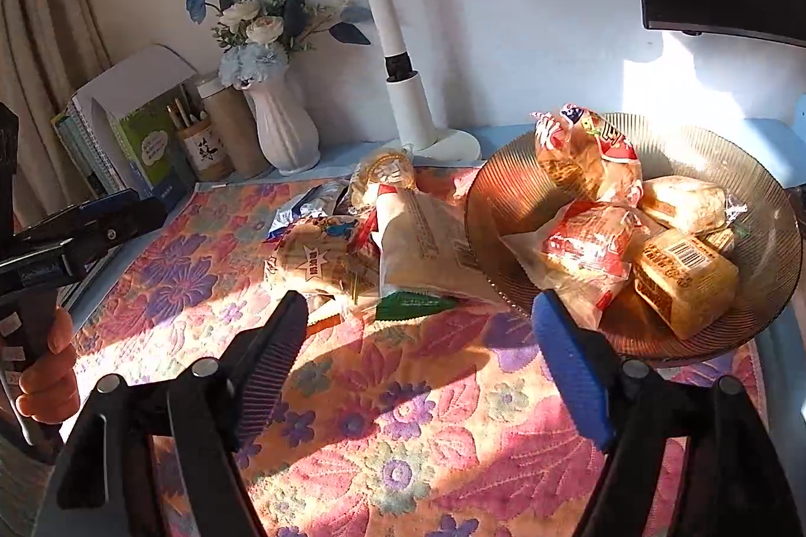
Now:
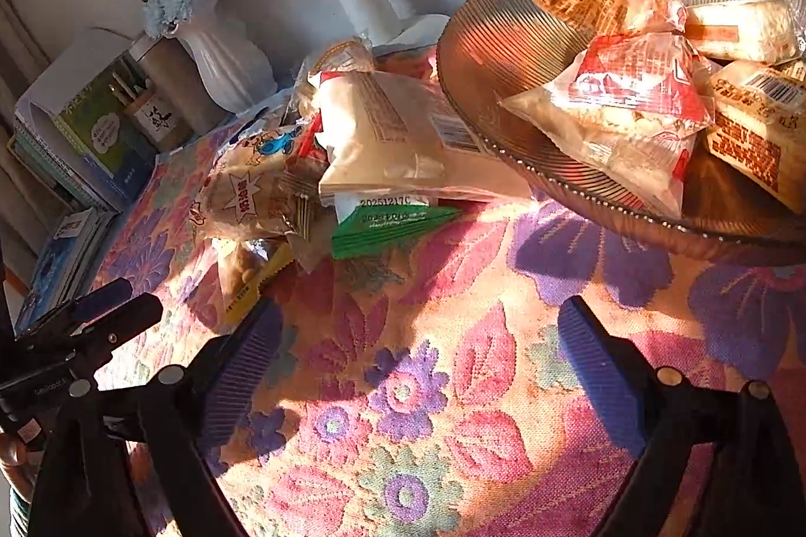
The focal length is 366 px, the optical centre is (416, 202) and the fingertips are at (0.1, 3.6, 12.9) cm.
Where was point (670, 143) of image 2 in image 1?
[600, 285]
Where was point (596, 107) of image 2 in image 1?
[557, 258]
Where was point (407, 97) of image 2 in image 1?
[438, 220]
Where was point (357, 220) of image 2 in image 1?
[395, 300]
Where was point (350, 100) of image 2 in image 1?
[403, 218]
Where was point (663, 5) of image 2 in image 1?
[625, 187]
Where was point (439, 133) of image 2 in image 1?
[456, 254]
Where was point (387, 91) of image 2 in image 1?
[426, 215]
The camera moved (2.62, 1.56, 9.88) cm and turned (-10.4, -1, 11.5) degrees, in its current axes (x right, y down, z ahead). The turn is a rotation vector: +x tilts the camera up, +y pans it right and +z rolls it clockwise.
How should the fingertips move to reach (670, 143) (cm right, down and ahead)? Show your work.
Match in image 1: (600, 285)
Lens distortion: too large to triangulate
Depth by eye ≈ 13.2 cm
Right of the camera ≈ 11.2 cm
Down from the camera ≈ -2.6 cm
Offset = (right, down, depth) − fingertips = (11.2, -2.6, 13.2) − (0.1, 3.6, 12.9) = (11.1, -6.2, 0.3) cm
Between the fingers? no
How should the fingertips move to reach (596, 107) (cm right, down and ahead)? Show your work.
Match in image 1: (557, 258)
Lens distortion: too large to triangulate
Depth by eye ≈ 14.2 cm
Right of the camera ≈ 7.9 cm
Down from the camera ≈ -4.1 cm
Offset = (right, down, depth) − fingertips = (7.9, -4.1, 14.2) − (0.1, 3.6, 12.9) = (7.8, -7.7, 1.3) cm
Between the fingers? no
